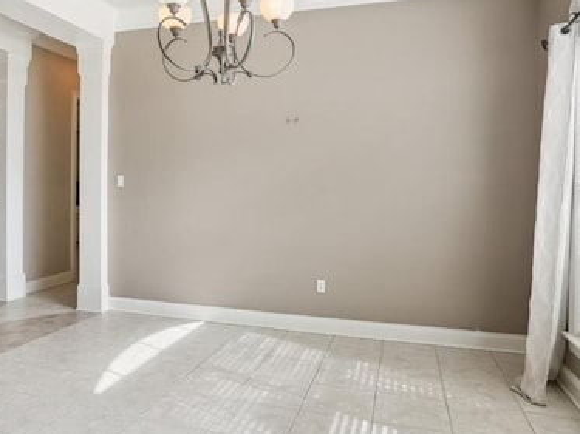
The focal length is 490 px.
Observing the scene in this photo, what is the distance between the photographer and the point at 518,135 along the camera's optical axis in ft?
12.2

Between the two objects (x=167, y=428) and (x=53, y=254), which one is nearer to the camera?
(x=167, y=428)

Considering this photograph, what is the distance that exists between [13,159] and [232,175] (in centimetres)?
241

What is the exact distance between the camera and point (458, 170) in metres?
3.82

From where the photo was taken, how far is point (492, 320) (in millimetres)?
3849

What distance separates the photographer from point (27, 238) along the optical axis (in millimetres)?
5081

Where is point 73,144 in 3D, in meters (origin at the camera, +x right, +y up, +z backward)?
(-2.64, 0.89, -5.70)

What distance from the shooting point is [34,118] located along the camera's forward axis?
5.07m

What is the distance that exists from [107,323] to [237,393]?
70.2 inches

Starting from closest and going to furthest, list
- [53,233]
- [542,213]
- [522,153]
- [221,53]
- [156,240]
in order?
[221,53], [542,213], [522,153], [156,240], [53,233]

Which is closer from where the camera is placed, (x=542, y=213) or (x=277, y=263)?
(x=542, y=213)

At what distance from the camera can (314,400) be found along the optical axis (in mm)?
2819

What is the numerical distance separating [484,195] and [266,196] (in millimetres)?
1661

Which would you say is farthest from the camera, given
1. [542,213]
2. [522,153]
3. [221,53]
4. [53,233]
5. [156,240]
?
[53,233]

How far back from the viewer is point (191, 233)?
4.35 m

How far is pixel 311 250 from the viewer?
4.10 meters

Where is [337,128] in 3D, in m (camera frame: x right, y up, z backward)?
(0.37, 0.71, -3.99)

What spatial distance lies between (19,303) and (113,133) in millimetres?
1958

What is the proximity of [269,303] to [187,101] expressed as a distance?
192cm

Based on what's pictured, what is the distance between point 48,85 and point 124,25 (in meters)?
1.49

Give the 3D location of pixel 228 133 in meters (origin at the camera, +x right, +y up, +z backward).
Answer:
(-0.55, 0.73, -4.21)

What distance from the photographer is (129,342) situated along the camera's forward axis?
144 inches

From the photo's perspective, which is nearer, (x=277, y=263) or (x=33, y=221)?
(x=277, y=263)
